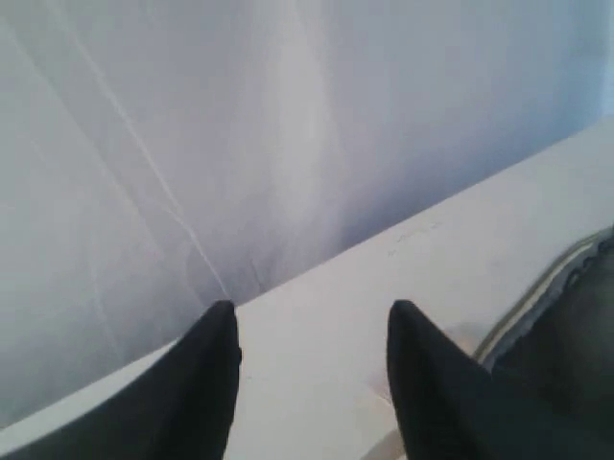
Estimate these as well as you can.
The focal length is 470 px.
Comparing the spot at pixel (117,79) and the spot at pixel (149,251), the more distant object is the spot at pixel (149,251).
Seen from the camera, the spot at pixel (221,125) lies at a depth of 53.8 cm.
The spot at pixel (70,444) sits 6.2 cm from the camera.
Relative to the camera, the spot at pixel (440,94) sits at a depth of 64.2 cm.
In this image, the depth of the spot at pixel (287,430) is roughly 43.7 cm.
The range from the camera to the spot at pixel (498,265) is 53.5 cm.
